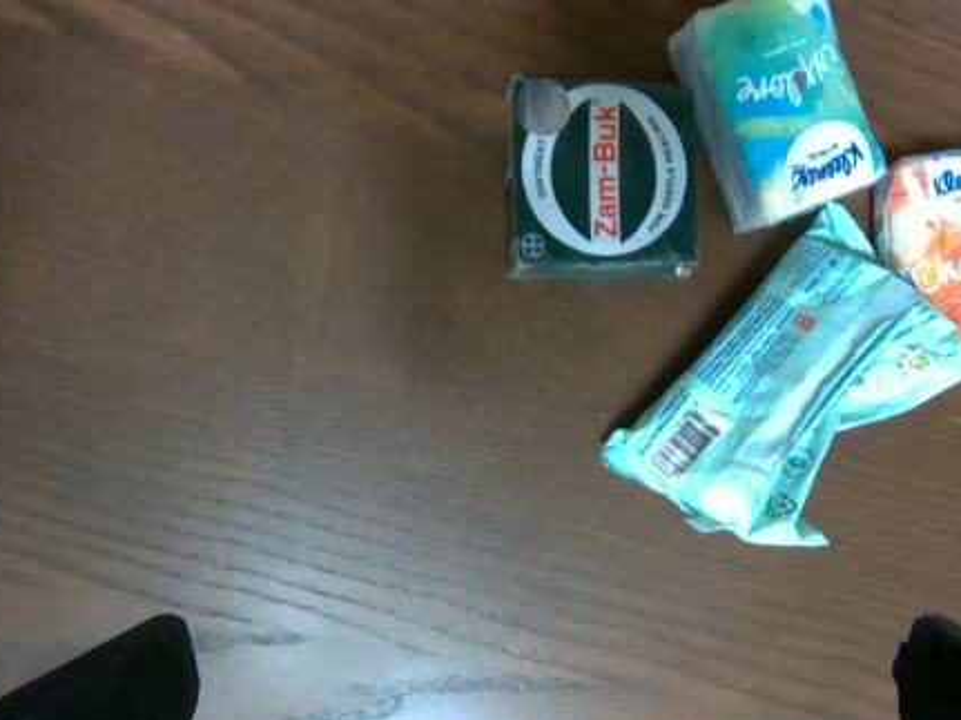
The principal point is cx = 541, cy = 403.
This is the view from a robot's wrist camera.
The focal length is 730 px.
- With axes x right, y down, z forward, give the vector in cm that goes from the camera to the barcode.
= (5.2, 1.0, 24.4)
